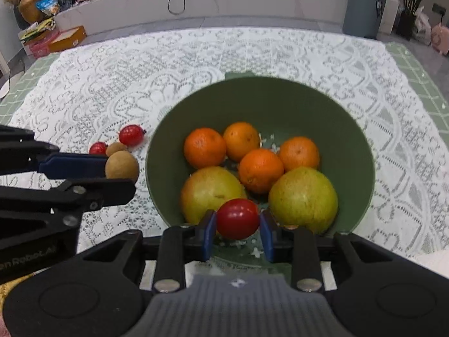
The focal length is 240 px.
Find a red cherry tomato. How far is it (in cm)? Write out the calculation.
Position in the image: (238, 219)
Endpoints: (236, 198), (238, 240)
Size in pixels = √((238 - 236)² + (240 - 198)²) = 42 px
True size ≈ 2.5 cm
Depth = focal length · true size / size in pixels = 240 · 2.5 / 42 = 14.3 cm
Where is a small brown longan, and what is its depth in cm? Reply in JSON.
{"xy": [122, 166], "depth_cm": 14.7}
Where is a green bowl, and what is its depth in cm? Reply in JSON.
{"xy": [275, 96], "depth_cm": 26.2}
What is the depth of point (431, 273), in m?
0.049
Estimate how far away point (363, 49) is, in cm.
45.2
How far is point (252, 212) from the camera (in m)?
0.139
